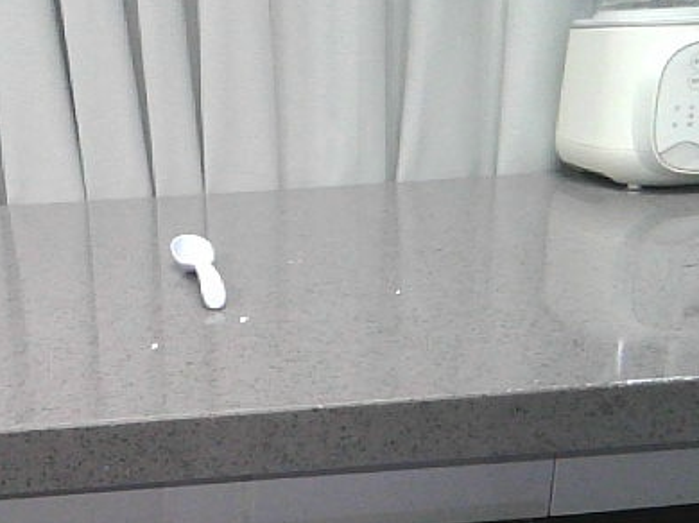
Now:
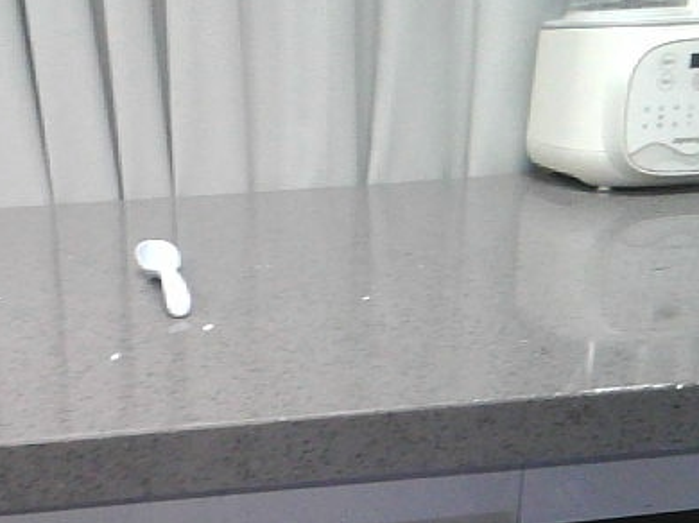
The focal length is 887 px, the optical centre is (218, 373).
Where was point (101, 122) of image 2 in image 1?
[135, 120]
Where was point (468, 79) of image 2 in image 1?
[498, 78]
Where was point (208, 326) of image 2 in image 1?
[244, 318]
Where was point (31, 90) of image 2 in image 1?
[67, 89]
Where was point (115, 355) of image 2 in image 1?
[155, 345]
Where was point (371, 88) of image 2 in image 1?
[402, 87]
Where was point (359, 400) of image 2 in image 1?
[394, 389]
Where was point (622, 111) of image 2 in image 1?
[653, 110]
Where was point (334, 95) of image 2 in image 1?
[364, 94]
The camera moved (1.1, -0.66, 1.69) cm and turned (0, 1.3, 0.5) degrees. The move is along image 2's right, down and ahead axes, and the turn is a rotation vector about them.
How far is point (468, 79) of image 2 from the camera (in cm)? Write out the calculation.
Match in image 1: (498, 78)
Lens distortion: small
Corrected for the turn = (498, 78) rotated by (0, -1.3, -0.5) degrees = (473, 78)
Shift in x = 473 - 468 = 5 px, too small to triangulate
Depth: about 105.7 cm
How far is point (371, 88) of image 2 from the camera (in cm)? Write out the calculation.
Match in image 1: (402, 87)
Lens distortion: small
Corrected for the turn = (402, 87) rotated by (0, -1.3, -0.5) degrees = (379, 87)
Shift in x = 379 - 371 = 8 px, too small to triangulate
Depth: about 105.1 cm
